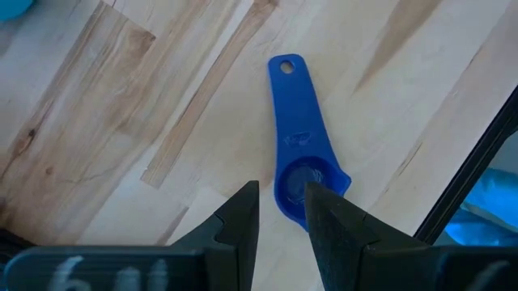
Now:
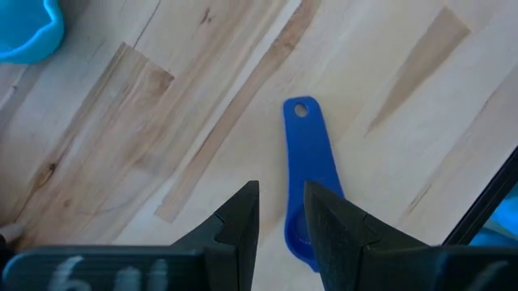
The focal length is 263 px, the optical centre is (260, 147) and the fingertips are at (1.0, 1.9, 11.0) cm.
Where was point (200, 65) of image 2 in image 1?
[182, 24]
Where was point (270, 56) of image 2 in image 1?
[253, 14]
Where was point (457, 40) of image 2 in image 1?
out of view
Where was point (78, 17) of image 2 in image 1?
out of view
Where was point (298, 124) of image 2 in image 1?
[284, 82]
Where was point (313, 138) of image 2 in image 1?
[300, 95]
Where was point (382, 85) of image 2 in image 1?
[368, 41]
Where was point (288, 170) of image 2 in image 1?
[276, 128]
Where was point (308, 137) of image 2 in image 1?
[295, 94]
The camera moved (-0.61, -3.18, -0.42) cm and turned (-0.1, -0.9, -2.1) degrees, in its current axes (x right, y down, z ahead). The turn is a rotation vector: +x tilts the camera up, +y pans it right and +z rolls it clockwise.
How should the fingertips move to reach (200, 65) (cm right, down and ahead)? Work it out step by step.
Match in image 1: (182, 24)
Lens distortion: small
Without the rotation = (182, 24) rotated by (0.1, 0.9, 2.1) degrees = (191, 21)
Disparity in y = 21 − 65 = -44 px
Pixels from centre = 21 − 147 = -126 px
Depth = (focal length × move down − pixels from centre × move ahead) / disparity = (263 × (-3.18) − (-126) × (-0.42)) / (-44) = (-836.34 − 52.92) / (-44) = -889.26 / (-44) = 20.2 cm
Right of the camera = (x − centre x) × depth / focal length = (200 − 260) × 20.2 / 263 = -4.6 cm
Down from the camera = (y − centre y) × depth / focal length = (65 − 147) × 20.2 / 263 = -6.3 cm
Offset = (right, down, depth) − fingertips = (-4.6, -6.3, 20.2) − (1.0, 1.9, 11.0) = (-5.6, -8.2, 9.2) cm
If I closed now, would that point be between the fingertips? no
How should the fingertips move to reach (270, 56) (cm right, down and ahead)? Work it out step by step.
Match in image 1: (253, 14)
Lens distortion: small
Without the rotation = (253, 14) rotated by (0.1, 0.9, 2.1) degrees = (262, 13)
Disparity in y = 13 − 56 = -43 px
Pixels from centre = 13 − 147 = -134 px
Depth = (focal length × move down − pixels from centre × move ahead) / disparity = (263 × (-3.18) − (-134) × (-0.42)) / (-43) = (-836.34 − 56.28) / (-43) = -892.62 / (-43) = 20.8 cm
Right of the camera = (x − centre x) × depth / focal length = (270 − 260) × 20.8 / 263 = 0.8 cm
Down from the camera = (y − centre y) × depth / focal length = (56 − 147) × 20.8 / 263 = -7.2 cm
Offset = (right, down, depth) − fingertips = (0.8, -7.2, 20.8) − (1.0, 1.9, 11.0) = (-0.2, -9.1, 9.8) cm
If I closed now, would that point be between the fingertips? no
